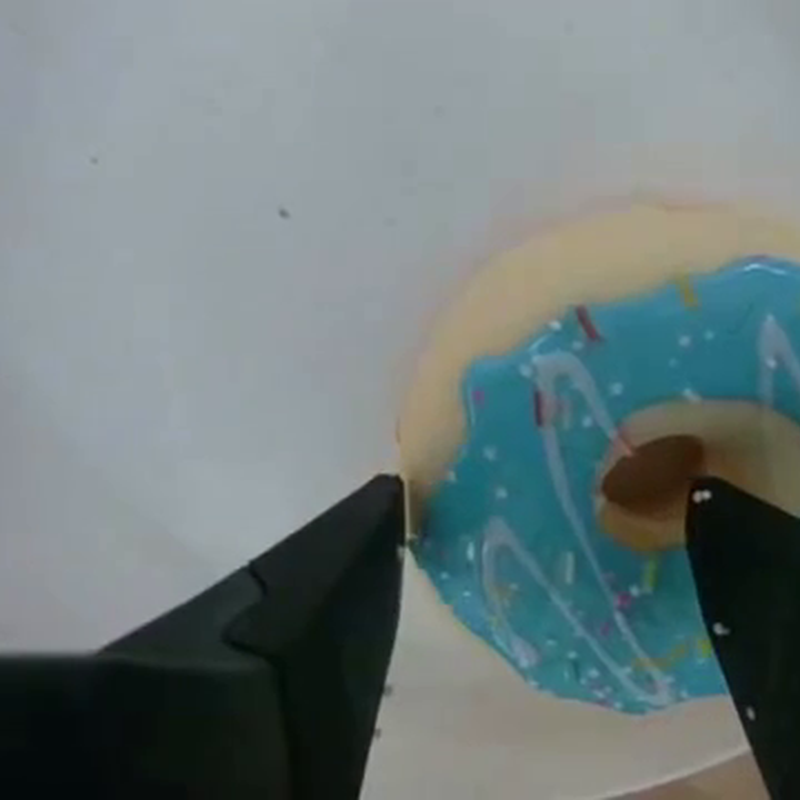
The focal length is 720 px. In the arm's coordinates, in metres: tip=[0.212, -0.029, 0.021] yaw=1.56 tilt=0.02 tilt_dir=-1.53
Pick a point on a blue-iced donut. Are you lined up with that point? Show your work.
Blue-iced donut: at (681, 501)
Where the gripper would land: (559, 519)
Error right in the image ≈ 0.019 m
Error up in the image ≈ 0.003 m
Image right, in the arm's axes = (cos(yaw), sin(yaw)) = (cos(1.56), sin(1.56)) = (0.011, 1.000)
Image up, in the arm's axes = (-sin(yaw), cos(yaw)) = (-1.000, 0.011)
Move = error right * image right + error up * image up = 0.019 * (0.011, 1.000) + 0.003 * (-1.000, 0.011) = (-0.003, 0.019) m
New position = tip + move = (0.212, -0.029) + (-0.003, 0.019) = (0.209, -0.010) m
Distance to move = sqrt((-0.003)^2 + 0.019^2) = 0.019 m
Lined up (within 0.02 m)? 0.019 < 0.02, so yes
